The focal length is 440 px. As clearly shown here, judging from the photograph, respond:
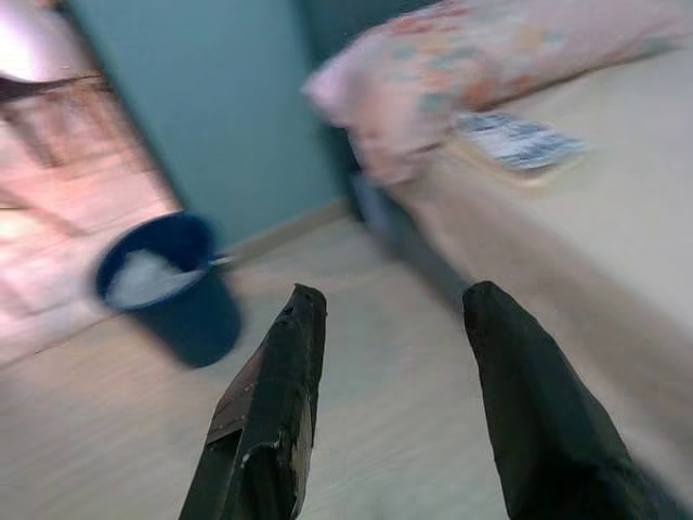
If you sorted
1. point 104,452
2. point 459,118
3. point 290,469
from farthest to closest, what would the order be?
point 104,452 > point 459,118 > point 290,469

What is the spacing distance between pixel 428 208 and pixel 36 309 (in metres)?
1.155

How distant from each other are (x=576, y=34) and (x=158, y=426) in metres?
1.139

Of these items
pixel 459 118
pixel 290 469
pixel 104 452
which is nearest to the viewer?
pixel 290 469

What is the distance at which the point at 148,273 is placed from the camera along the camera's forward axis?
3.343 ft

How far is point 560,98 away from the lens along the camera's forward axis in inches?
32.50

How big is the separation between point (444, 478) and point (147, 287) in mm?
738

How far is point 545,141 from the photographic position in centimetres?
72.5

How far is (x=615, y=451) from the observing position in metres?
0.063

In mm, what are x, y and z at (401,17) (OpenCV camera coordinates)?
(103, -494, 897)

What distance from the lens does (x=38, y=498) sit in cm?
88.1

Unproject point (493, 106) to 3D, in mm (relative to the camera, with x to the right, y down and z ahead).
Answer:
(269, -291, 833)

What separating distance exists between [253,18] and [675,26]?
0.833 metres

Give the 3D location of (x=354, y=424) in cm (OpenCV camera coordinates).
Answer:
(0.9, 32.8, 89.3)

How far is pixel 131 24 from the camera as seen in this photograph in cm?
86.2

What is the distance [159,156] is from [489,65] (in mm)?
737

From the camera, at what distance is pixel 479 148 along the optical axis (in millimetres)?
732

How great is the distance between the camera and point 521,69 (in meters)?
0.790

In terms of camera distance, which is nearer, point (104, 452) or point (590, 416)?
point (590, 416)

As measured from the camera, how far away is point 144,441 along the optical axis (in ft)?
3.064

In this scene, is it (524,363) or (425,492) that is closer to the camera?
(524,363)

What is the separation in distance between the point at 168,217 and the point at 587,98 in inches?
35.72

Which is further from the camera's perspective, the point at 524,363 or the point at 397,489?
the point at 397,489
